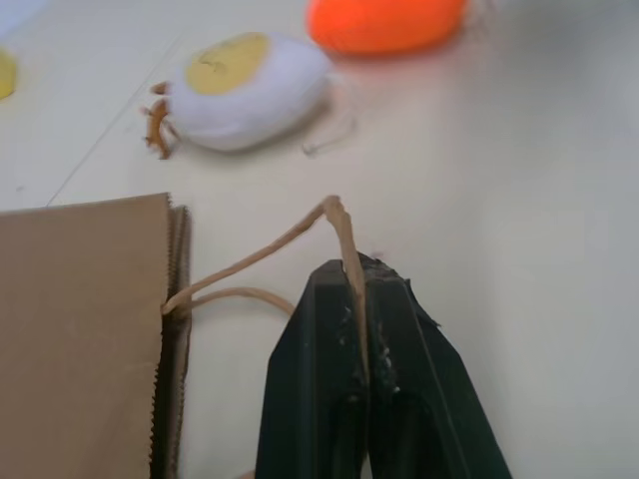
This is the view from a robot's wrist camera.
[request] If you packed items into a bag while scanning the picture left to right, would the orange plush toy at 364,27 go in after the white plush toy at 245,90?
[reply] yes
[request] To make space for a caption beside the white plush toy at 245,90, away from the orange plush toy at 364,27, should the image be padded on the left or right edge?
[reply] left
